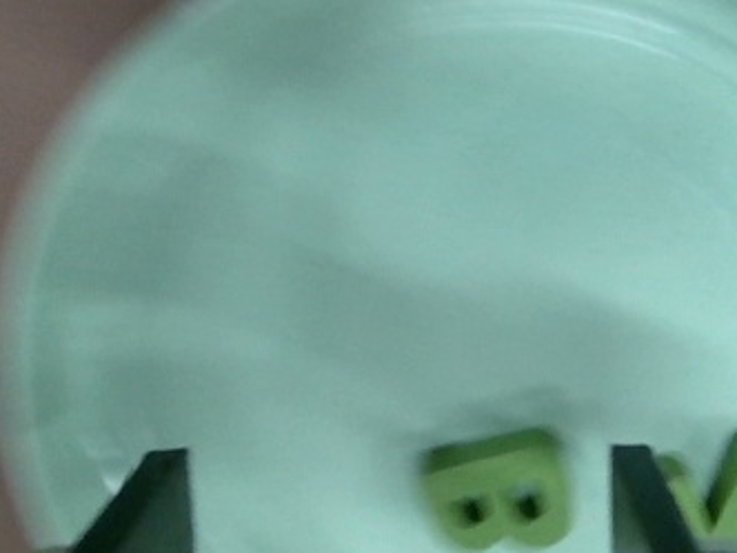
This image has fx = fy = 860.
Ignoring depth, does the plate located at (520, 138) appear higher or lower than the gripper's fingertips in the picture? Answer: higher
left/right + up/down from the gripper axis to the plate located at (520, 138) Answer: right 2.3cm, up 6.3cm
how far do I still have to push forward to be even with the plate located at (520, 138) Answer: 1.2cm
